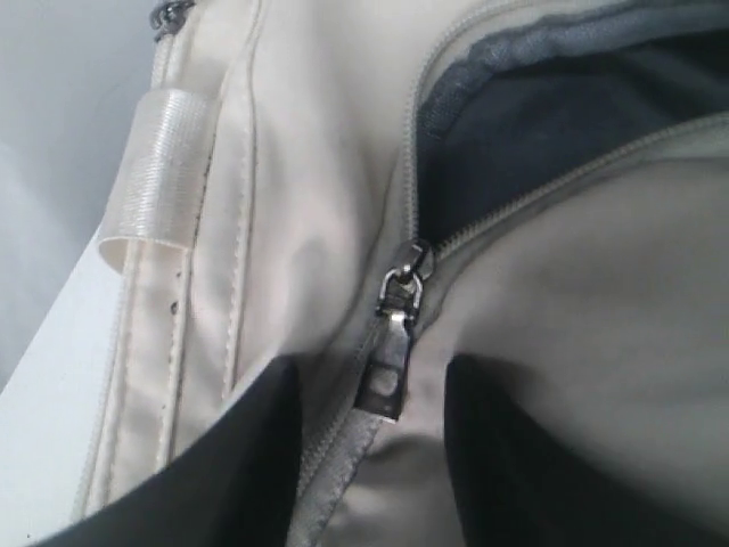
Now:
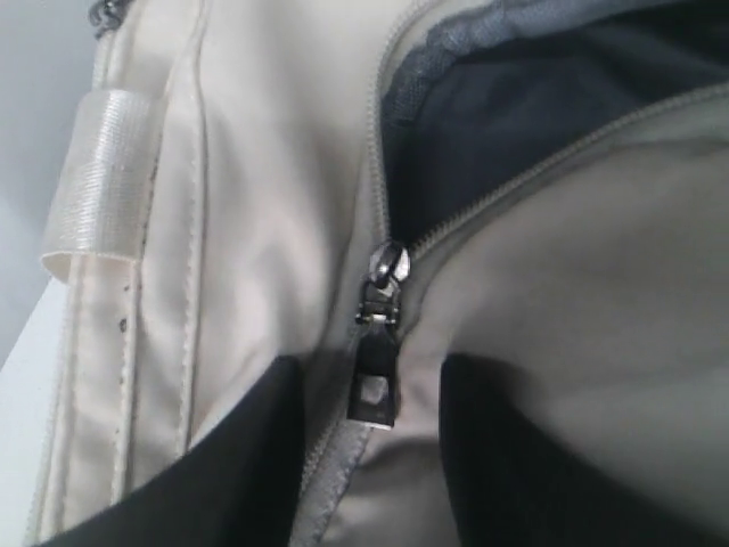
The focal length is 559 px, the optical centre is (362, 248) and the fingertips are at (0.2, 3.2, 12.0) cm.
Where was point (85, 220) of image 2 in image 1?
[144, 209]
